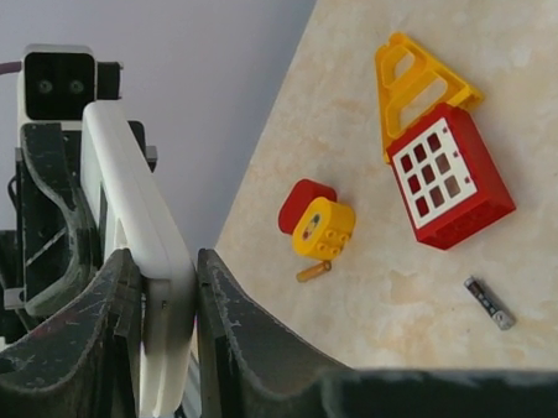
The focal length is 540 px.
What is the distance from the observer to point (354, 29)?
0.624 metres

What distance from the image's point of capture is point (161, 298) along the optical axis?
0.129 meters

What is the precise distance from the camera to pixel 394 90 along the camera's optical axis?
530mm

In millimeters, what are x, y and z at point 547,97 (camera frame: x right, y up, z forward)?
(189, 81, 417)

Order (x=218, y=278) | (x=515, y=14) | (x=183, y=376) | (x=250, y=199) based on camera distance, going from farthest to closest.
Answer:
(x=250, y=199) > (x=515, y=14) > (x=183, y=376) > (x=218, y=278)

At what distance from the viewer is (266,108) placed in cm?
79.3

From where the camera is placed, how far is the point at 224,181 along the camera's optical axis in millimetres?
797

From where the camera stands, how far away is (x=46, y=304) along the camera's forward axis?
219mm

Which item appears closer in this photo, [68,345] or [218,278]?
[68,345]

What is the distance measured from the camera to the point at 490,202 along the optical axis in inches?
15.74

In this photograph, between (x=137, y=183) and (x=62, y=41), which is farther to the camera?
(x=62, y=41)

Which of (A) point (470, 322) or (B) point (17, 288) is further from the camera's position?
(A) point (470, 322)

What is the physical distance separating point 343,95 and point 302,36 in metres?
0.216

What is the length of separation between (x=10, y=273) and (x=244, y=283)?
427 mm

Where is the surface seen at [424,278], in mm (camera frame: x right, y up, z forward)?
(114, -56, 461)

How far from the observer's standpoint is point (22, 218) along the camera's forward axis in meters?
0.247

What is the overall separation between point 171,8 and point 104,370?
0.675 m

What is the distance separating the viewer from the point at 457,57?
49.3cm

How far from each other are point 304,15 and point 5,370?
77.2cm

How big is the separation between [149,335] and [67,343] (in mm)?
56

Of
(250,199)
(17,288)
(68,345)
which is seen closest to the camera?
(68,345)

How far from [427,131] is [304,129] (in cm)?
21.9

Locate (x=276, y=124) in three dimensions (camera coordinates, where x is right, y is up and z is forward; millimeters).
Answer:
(-6, 111, 706)
